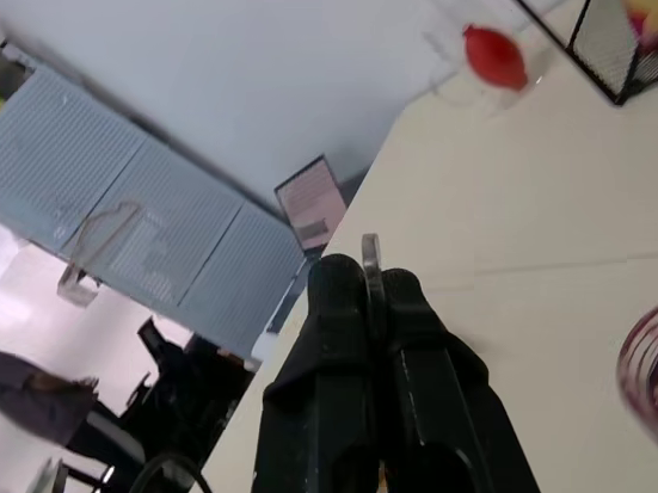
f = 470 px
The surface at column 62, row 204 is how far from the camera? Roughly is fine.
=> 1360 mm
Estimate how far from the lens the surface at column 509, row 337 is. Roughly is fine.
=> 327 mm
For this image, is the surface at column 410, row 91 less than 2000 mm away from the camera?
=> Yep
Tell me the distance between the camera and the surface at column 567, row 282. Roughly is fine.
=> 314 mm
Which is closer to the camera if you compare the surface at column 511, row 63 and the surface at column 93, row 262?
=> The surface at column 511, row 63
How far away from the viewer does the surface at column 36, row 69 sit? Roughly is fine.
=> 1377 mm
how far the surface at column 93, row 262 from the surface at column 509, row 337
Roughly is fine.
=> 1347 mm
Distance between the surface at column 36, row 69 and the surface at column 62, row 204 please
Roughly is fine.
=> 415 mm
